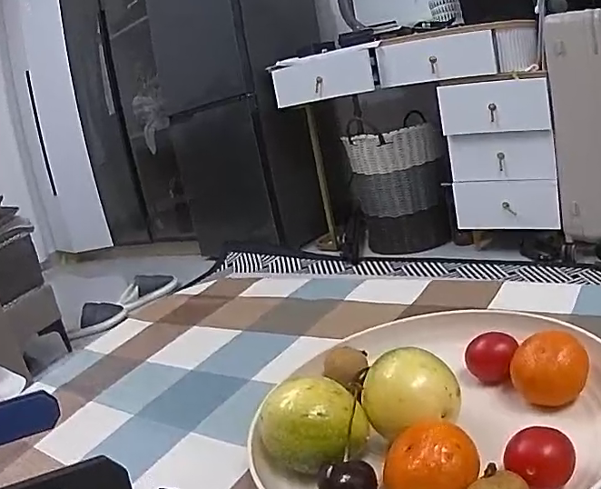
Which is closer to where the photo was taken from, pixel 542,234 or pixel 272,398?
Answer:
pixel 272,398
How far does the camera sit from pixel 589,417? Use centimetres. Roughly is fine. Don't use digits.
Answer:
twenty-four centimetres
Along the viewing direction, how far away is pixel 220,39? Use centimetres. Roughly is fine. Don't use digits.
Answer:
two hundred five centimetres
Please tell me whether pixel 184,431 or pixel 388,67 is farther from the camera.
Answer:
pixel 388,67
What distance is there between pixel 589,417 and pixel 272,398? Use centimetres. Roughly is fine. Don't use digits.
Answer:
sixteen centimetres
